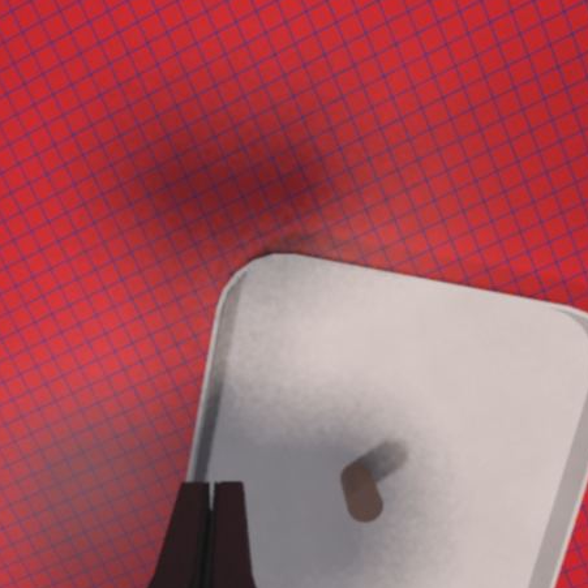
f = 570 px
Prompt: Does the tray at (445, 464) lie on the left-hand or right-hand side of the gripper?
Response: right

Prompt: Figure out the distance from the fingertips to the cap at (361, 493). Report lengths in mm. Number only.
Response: 129

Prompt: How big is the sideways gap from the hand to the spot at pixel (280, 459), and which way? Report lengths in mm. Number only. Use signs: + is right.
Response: 24

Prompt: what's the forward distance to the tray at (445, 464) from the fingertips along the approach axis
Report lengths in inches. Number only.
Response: 4.8

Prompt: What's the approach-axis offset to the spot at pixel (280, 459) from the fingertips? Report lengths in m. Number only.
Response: 0.126

